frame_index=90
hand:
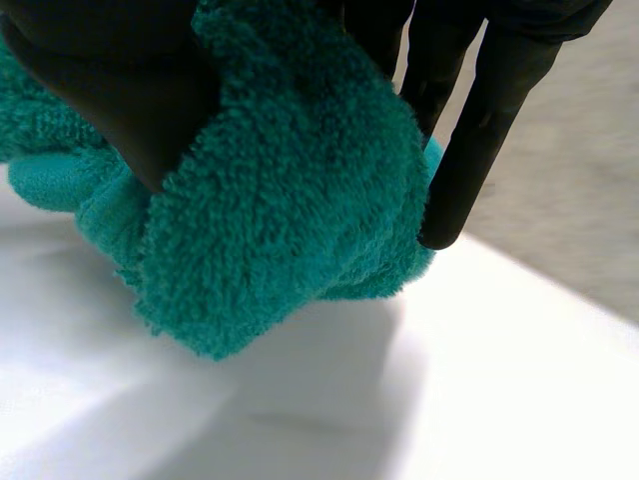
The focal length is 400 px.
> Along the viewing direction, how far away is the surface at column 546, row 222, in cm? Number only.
54.3
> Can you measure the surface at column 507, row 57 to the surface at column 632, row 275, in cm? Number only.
54.3
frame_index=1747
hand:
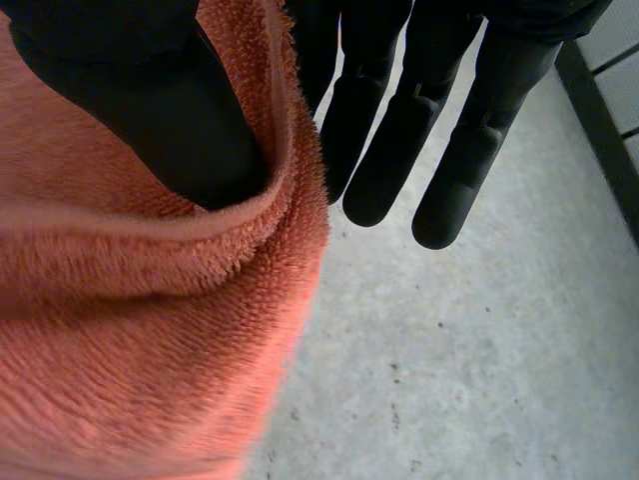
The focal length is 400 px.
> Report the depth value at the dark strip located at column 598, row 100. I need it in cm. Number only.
115.2
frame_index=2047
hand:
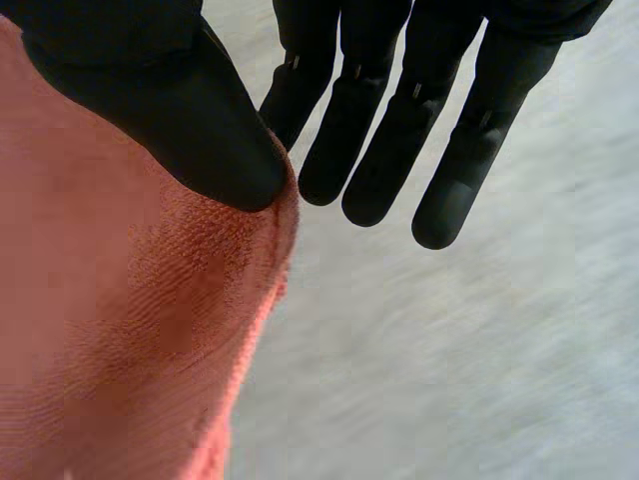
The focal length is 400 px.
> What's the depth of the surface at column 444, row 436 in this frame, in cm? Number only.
53.7
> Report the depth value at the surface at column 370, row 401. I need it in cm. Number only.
53.0
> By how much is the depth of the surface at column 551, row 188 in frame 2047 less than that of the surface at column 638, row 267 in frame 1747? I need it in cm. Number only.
45.9
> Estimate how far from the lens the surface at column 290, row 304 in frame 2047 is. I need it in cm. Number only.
53.4
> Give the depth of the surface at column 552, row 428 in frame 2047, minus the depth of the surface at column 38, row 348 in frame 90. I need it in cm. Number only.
42.6
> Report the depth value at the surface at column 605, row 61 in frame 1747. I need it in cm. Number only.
113.1
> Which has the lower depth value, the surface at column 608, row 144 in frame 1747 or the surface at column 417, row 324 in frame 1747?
surface at column 417, row 324 in frame 1747
